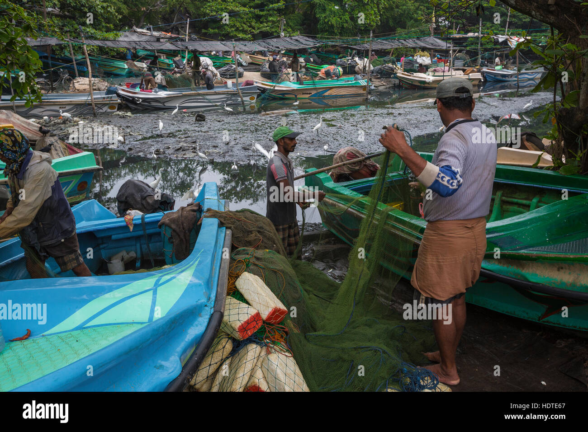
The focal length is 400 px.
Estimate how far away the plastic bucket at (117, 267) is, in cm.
527.0
